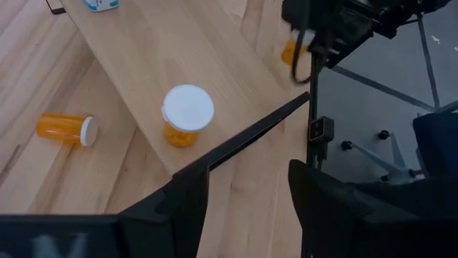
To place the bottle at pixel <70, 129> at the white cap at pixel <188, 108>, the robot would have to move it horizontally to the right in the image.
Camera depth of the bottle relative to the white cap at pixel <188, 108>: farther.
